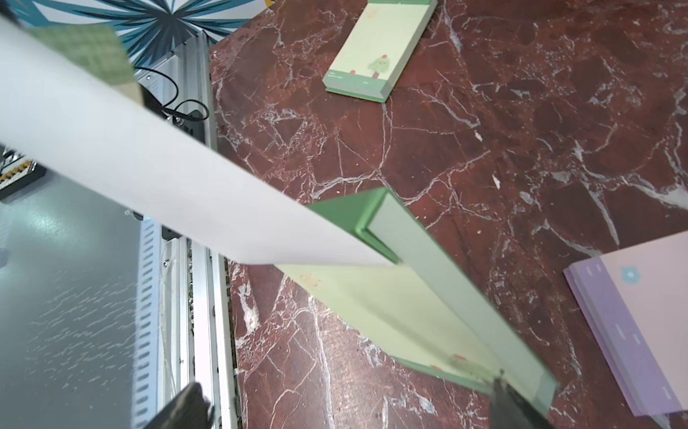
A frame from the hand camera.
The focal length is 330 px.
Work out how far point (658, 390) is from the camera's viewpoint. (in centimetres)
Point (658, 390) has a depth from the camera of 20.1 centimetres.
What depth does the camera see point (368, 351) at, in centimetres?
Point (368, 351) has a depth from the camera of 28.8 centimetres.
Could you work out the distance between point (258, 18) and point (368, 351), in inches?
Point (368, 351) lies at a distance from point (258, 18) of about 21.5 inches.
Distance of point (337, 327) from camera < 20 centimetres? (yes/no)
No
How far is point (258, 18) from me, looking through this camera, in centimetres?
The camera is separated from point (258, 18) by 57.4 centimetres.
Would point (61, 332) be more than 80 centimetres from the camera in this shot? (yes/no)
No
